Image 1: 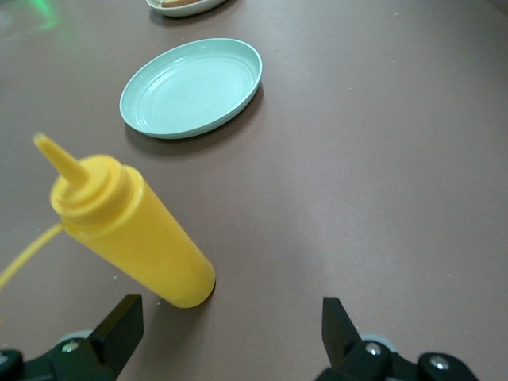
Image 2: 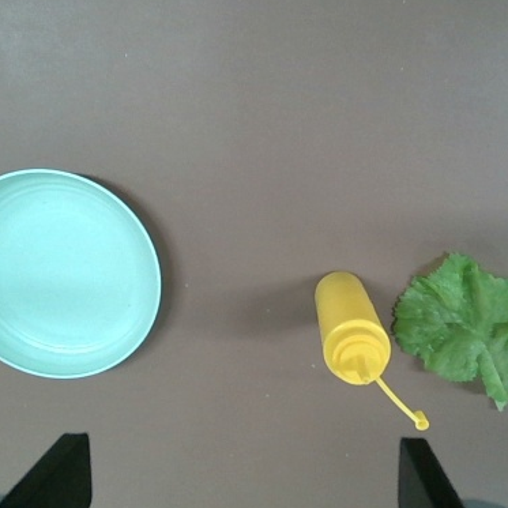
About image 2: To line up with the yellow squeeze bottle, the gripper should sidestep right.
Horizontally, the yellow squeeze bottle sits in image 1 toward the left.
